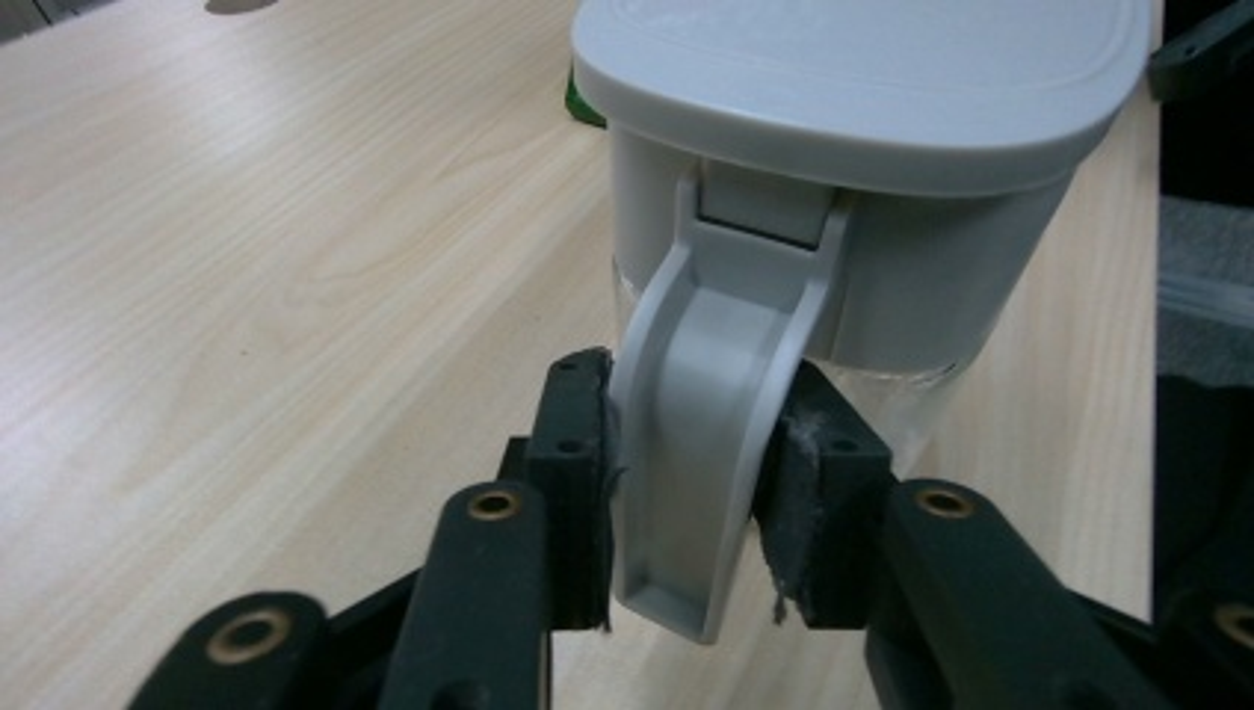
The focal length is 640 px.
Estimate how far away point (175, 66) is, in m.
0.34
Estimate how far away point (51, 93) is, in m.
0.32
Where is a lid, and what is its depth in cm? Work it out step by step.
Position in the image: (933, 105)
Edges: (587, 97), (1125, 97)
Size in the image = 1125 - 587 = 538 px
Actual size ≈ 5.3 cm
Distance = focal length × actual size / size in the image = 640 × 5.3 / 538 = 6.3 cm
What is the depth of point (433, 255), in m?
0.23
